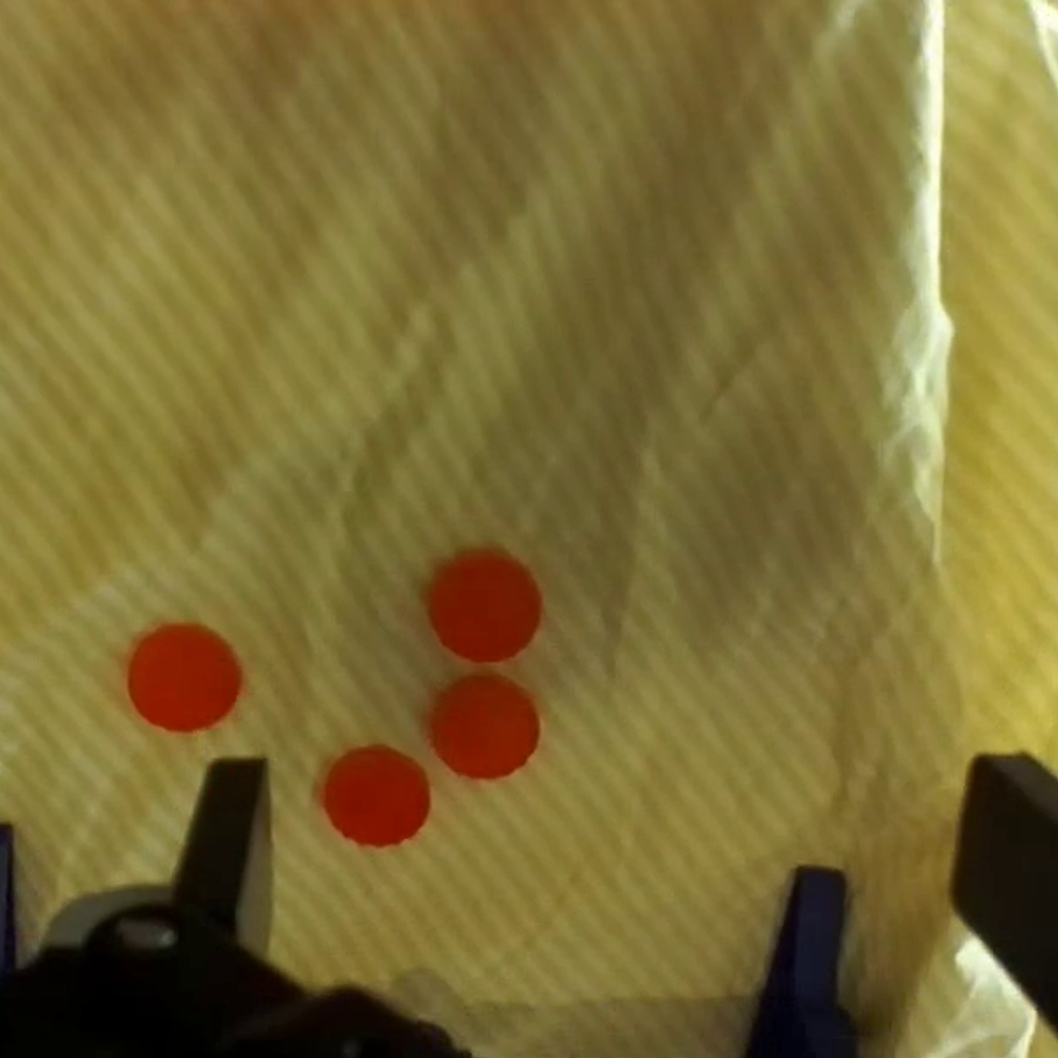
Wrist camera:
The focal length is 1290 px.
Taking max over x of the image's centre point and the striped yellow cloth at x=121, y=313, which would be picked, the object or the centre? the centre
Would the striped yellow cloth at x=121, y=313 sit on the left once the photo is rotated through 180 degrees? no
